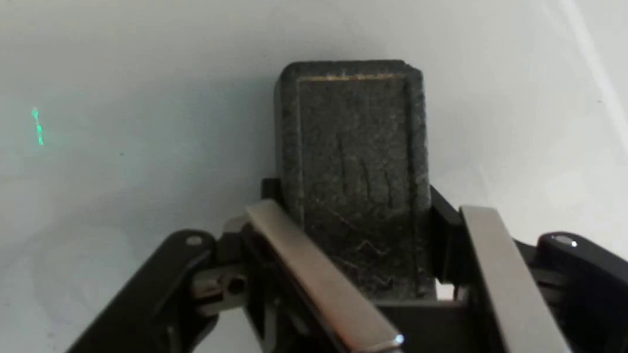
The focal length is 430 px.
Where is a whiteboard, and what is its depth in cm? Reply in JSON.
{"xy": [156, 48], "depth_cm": 17.7}
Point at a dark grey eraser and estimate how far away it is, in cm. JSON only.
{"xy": [355, 137], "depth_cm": 14.2}
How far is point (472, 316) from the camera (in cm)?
8.9
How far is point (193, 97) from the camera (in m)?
0.18
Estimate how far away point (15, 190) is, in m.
0.17
